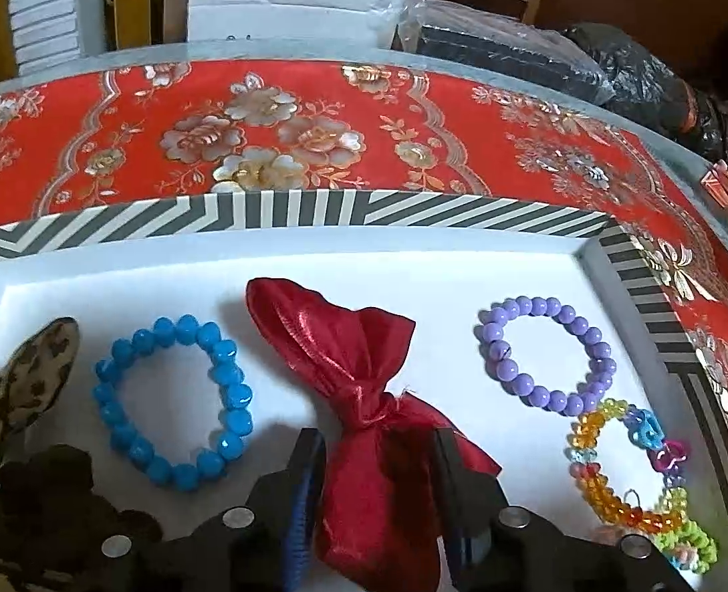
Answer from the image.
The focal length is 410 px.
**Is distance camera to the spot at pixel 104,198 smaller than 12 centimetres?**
Nope.

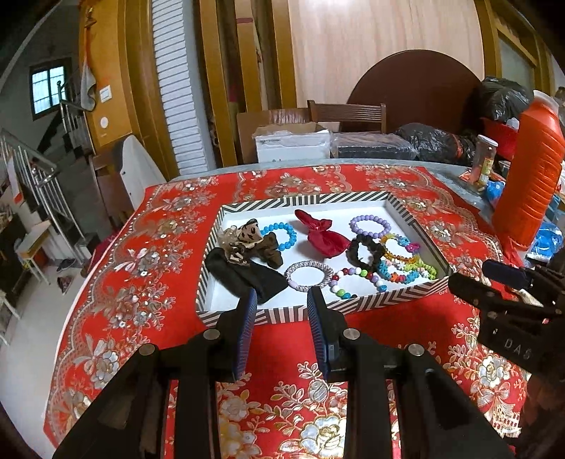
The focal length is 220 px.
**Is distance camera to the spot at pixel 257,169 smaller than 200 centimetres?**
Yep.

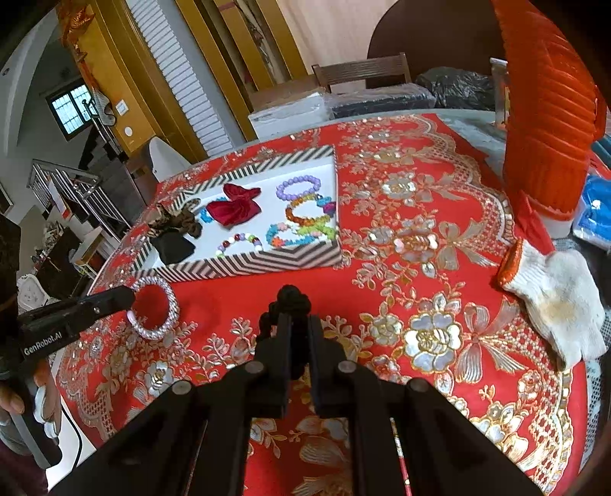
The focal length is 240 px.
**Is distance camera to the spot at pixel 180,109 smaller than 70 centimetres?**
Nope.

